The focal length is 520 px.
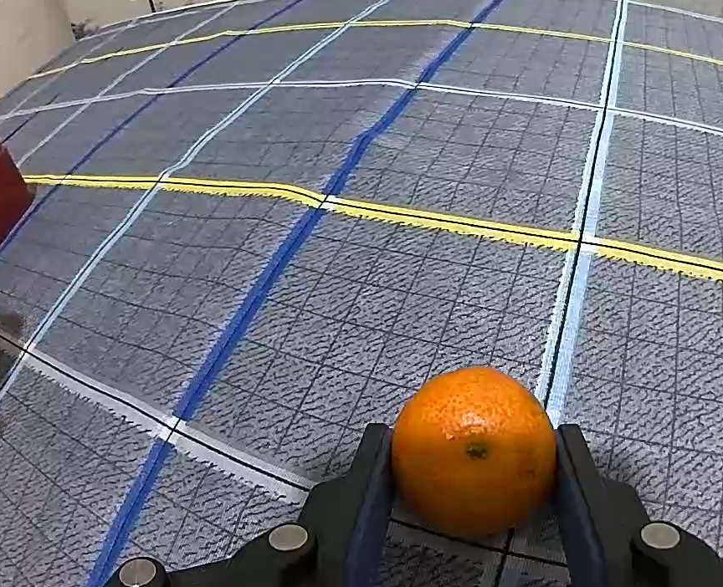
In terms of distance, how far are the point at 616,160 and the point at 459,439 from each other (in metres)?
0.16

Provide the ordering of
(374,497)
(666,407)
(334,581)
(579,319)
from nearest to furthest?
(334,581), (374,497), (666,407), (579,319)

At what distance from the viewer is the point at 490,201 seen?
0.19 m

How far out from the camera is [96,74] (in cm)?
46.3

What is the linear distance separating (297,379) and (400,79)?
0.20 metres

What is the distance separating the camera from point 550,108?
0.769 ft

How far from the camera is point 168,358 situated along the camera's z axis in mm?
172

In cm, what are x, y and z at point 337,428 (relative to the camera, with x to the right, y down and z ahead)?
(-0.7, 3.7, 14.1)

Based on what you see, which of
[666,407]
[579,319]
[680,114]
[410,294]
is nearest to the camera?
[666,407]

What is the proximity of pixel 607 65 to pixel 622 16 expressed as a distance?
0.376 feet

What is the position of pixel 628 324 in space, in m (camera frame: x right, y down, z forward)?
(0.081, 0.009, 0.142)

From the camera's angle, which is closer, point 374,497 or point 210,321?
point 374,497

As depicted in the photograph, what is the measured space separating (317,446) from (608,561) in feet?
0.29

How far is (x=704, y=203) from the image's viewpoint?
0.17 metres

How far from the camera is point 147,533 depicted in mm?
129

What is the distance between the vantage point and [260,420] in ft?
0.48

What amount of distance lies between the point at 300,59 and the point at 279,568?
0.34 meters

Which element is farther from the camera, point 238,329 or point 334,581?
point 238,329

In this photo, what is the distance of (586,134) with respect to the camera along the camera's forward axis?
8.42 inches

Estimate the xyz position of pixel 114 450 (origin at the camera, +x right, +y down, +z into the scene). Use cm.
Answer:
(-8.4, 4.9, 15.1)

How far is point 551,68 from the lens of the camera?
266 millimetres

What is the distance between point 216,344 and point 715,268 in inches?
6.89
